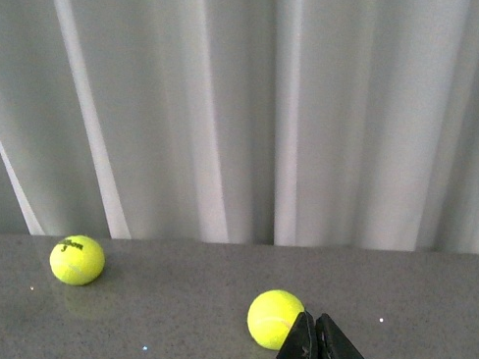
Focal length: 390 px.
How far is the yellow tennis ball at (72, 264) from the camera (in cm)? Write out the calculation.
True span ~ 6.8 cm
Edge pixels: (59, 278), (95, 242)
Span in pixels = sqrt((95 - 59)**2 + (278 - 242)**2) = 51 px
Depth = focal length * true span / span in pixels = 390 * 6.8 / 51 = 52.0 cm
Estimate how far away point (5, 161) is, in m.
0.598
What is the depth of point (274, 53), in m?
0.513
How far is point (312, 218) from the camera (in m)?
0.631
